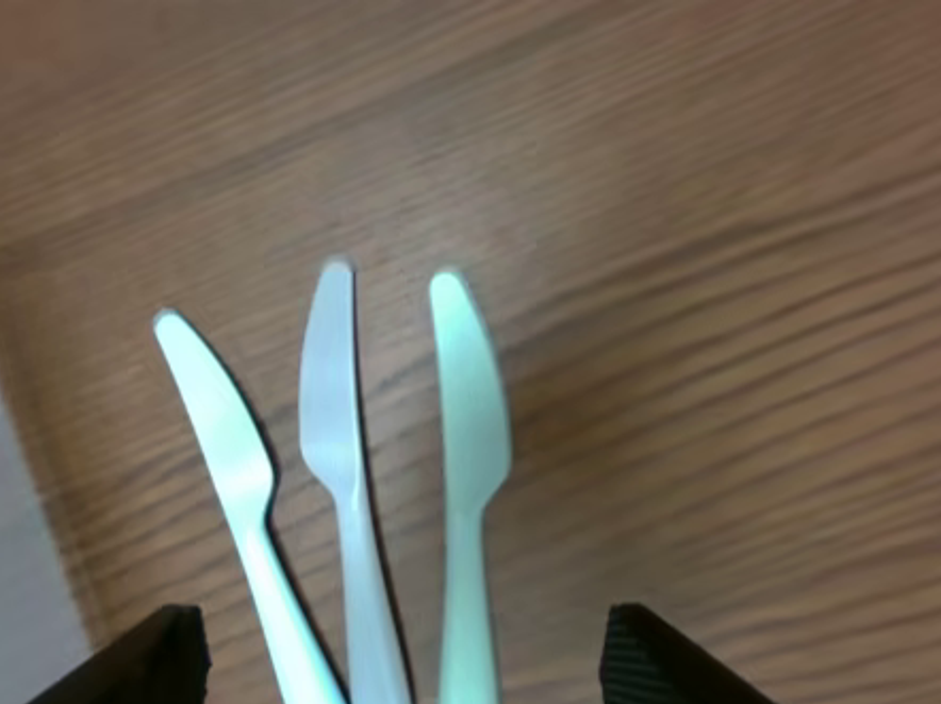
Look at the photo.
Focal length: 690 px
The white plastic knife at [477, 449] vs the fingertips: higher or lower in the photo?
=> Higher
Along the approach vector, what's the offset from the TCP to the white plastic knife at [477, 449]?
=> 13.7 cm
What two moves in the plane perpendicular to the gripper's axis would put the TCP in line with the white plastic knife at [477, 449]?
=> Right 2.8 cm, then down 5.0 cm
